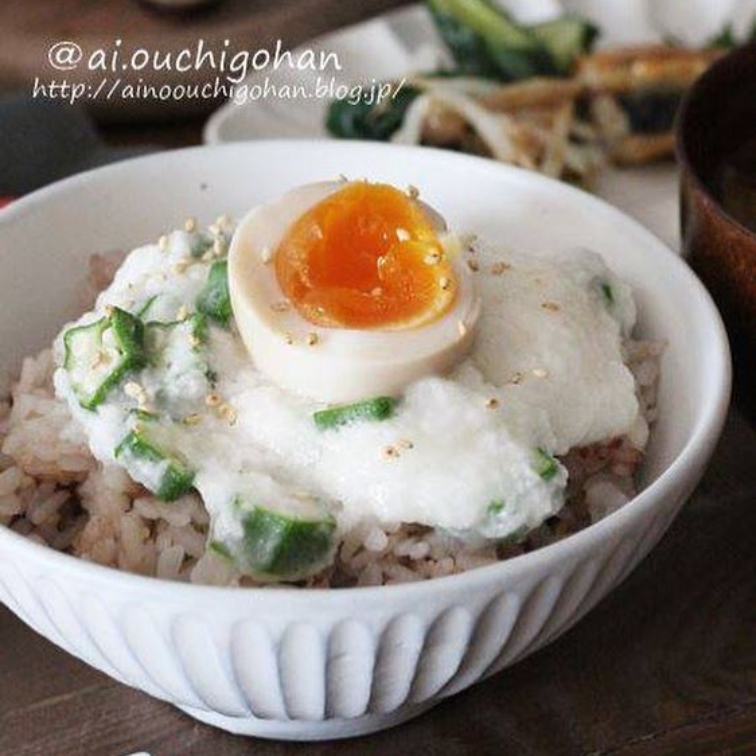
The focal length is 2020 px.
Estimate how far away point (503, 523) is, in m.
0.344
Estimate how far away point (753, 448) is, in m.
0.442
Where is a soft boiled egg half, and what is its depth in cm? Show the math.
Position in the image: (350, 291)
Opposite edges: (229, 264), (476, 318)
Span in the image = sqrt((476 - 229)^2 + (318 - 264)^2) = 253 px
True span: about 4.5 cm
Distance from the camera = focal length * true span / span in the image = 2020 * 4.5 / 253 = 35.9 cm
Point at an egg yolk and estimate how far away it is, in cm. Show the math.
Position in the image: (365, 261)
Opposite edges: (277, 249), (452, 275)
Span in the image = sqrt((452 - 277)^2 + (275 - 249)^2) = 177 px
True span: about 3.2 cm
Distance from the camera = focal length * true span / span in the image = 2020 * 3.2 / 177 = 36.5 cm
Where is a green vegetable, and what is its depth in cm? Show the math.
Position in the image: (102, 355)
Opposite edges: (76, 393), (132, 315)
Span in the image = sqrt((132 - 76)^2 + (393 - 315)^2) = 96 px
True span: about 1.7 cm
Distance from the camera = focal length * true span / span in the image = 2020 * 1.7 / 96 = 35.8 cm
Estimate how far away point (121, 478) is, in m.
0.359
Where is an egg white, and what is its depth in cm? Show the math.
Position in the image: (326, 346)
Opposite edges: (229, 268), (447, 370)
Span in the image = sqrt((447 - 229)^2 + (370 - 268)^2) = 241 px
True span: about 4.2 cm
Distance from the camera = focal length * true span / span in the image = 2020 * 4.2 / 241 = 35.2 cm
